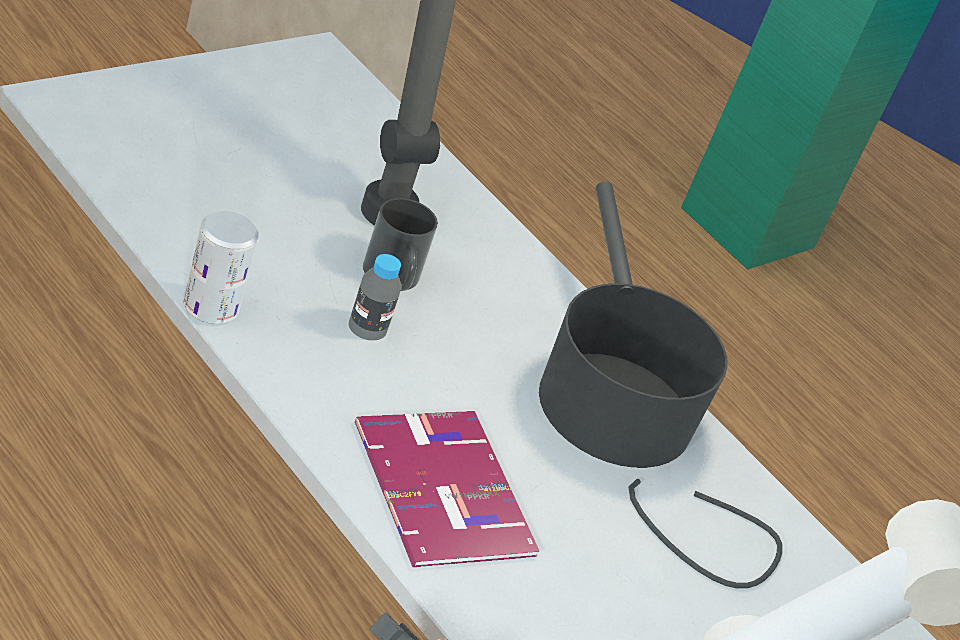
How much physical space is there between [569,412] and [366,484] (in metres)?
0.271

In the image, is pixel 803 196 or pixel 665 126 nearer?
pixel 803 196

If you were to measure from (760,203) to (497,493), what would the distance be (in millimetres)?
1798

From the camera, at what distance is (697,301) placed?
3622 millimetres

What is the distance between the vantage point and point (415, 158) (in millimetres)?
2282

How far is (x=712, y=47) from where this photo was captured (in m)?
4.433

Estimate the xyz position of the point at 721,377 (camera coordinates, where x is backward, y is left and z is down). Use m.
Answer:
(-2.117, -0.280, 0.067)

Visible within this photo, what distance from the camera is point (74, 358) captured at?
9.885 feet

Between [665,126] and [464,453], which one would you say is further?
[665,126]

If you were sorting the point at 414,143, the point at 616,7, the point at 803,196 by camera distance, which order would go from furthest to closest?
the point at 616,7 → the point at 803,196 → the point at 414,143

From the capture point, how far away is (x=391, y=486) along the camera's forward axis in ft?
6.510

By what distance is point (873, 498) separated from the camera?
3.314 metres

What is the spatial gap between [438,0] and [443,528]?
647mm

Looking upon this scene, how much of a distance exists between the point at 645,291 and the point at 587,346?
10.5 cm

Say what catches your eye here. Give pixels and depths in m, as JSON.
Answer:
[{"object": "book", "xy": [445, 488], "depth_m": 2.005}, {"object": "mug", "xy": [403, 238], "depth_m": 2.204}]

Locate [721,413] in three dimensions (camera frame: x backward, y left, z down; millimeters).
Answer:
(-3377, -447, 173)

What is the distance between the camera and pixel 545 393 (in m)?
2.158

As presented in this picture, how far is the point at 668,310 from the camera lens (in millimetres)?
2216
